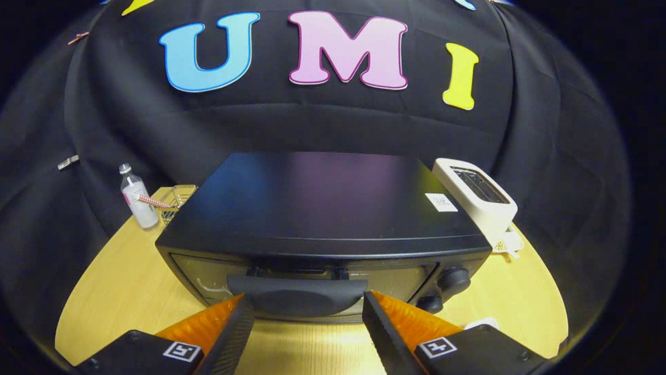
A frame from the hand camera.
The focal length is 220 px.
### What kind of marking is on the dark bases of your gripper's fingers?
Each one has a square black-and-white marker on it.

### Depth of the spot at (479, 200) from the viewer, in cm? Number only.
31.0

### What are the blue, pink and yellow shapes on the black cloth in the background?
They are cut-out letters, including a U, an M and an I.

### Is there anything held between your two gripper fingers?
No, the fingers are open and not gripping anything, though they are close to the dark handle in front of them.

